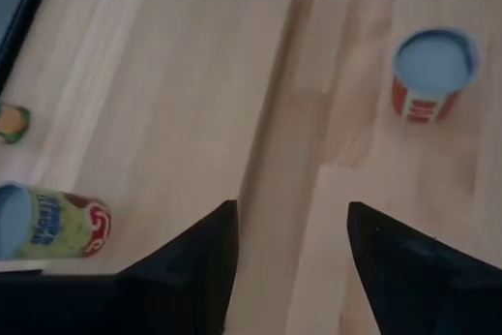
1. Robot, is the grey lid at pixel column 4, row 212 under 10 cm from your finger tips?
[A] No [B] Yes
[A]
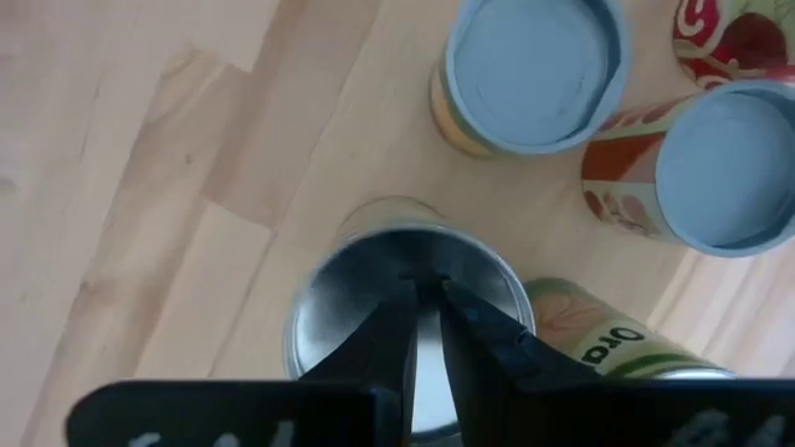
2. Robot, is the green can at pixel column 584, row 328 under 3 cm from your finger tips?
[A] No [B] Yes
[A]
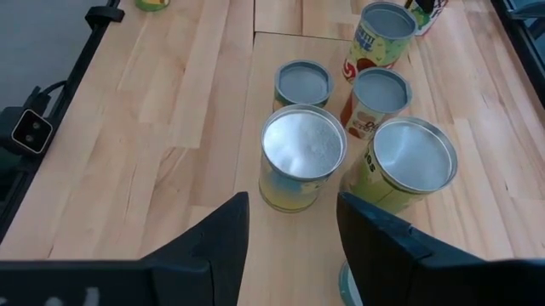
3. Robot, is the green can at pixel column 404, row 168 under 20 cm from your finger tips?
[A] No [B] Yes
[B]
